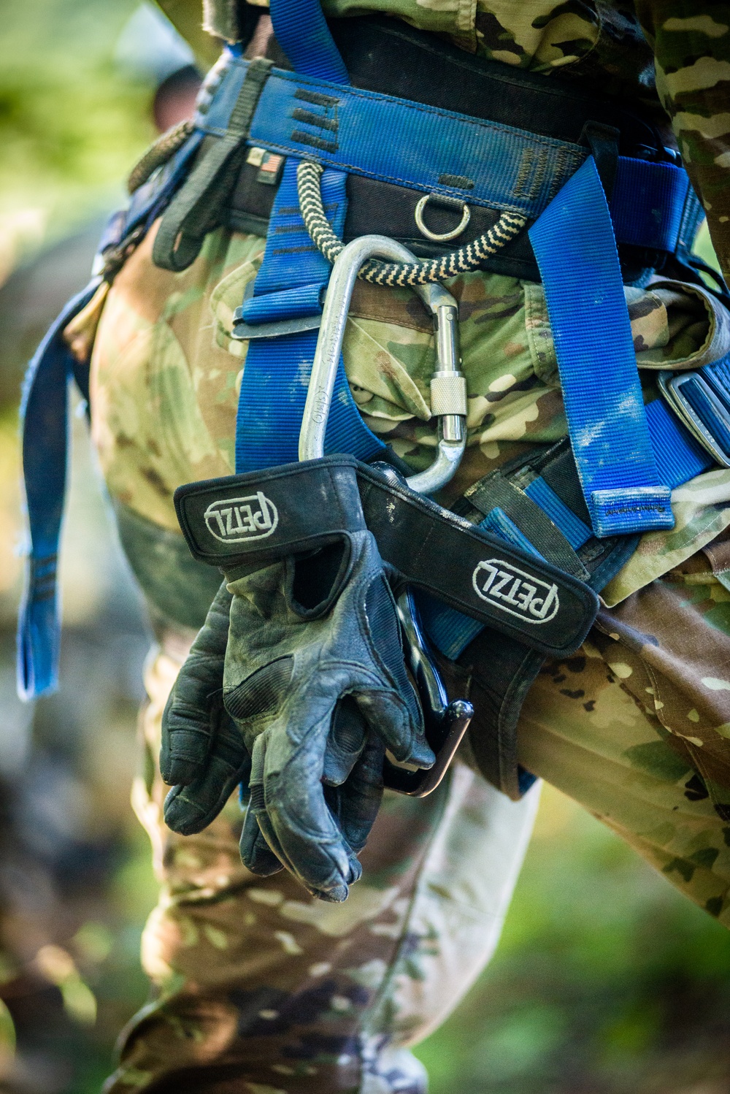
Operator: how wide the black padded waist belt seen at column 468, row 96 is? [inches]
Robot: 3.7 in
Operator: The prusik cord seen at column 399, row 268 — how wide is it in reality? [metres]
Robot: 0.009 m
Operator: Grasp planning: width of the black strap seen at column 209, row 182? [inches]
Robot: 0.8 in
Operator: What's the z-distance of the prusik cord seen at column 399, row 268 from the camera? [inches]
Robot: 24.8 in
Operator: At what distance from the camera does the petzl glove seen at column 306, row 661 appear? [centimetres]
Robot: 57.5 cm
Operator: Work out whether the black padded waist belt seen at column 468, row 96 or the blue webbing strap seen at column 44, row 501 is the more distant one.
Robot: the blue webbing strap
